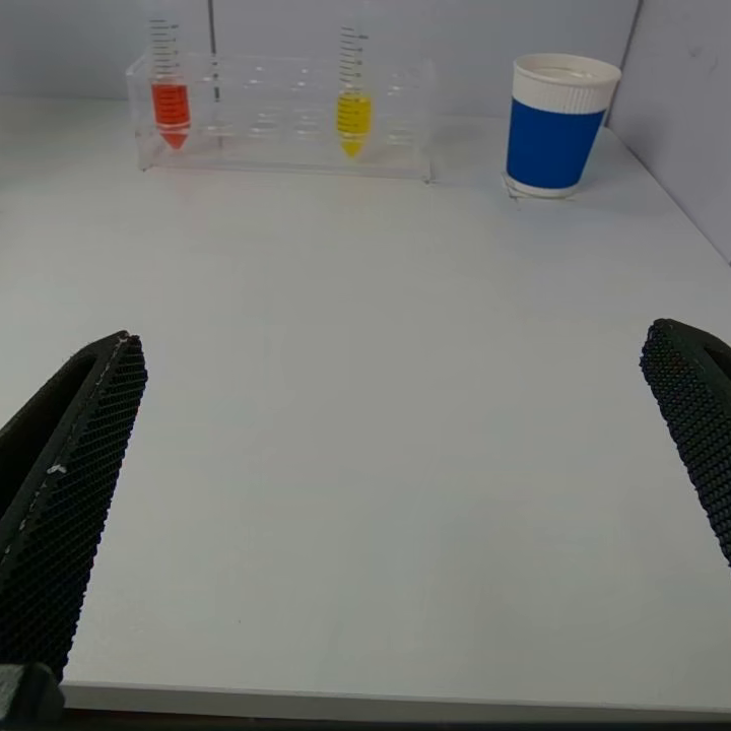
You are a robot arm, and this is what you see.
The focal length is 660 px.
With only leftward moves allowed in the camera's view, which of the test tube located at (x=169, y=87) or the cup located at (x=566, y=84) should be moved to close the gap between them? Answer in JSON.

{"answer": "the cup"}

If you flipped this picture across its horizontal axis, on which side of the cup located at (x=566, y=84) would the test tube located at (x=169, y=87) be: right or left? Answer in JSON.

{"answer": "left"}

